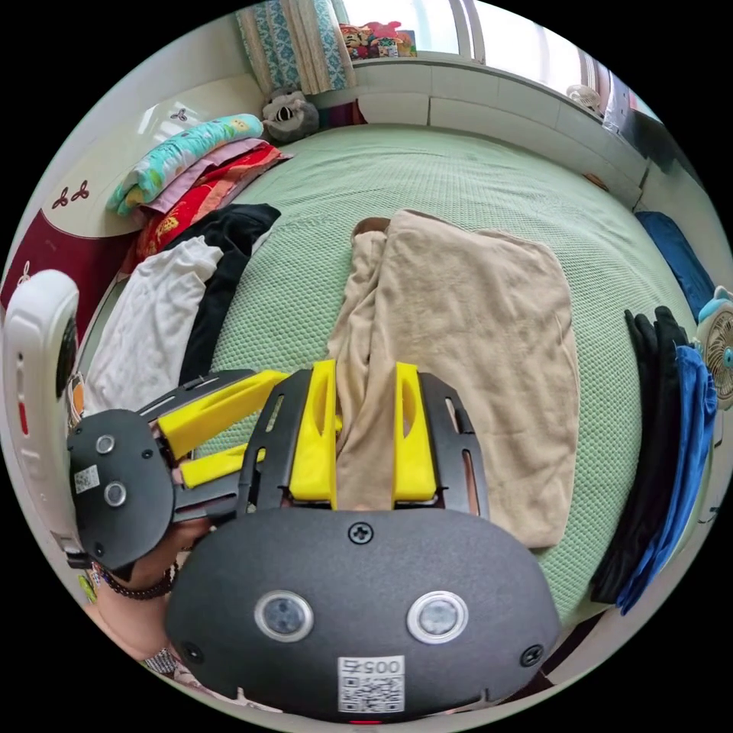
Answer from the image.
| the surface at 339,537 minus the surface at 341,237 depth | -217 millimeters. |
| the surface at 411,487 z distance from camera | 61 millimeters. |
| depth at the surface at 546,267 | 183 millimeters. |
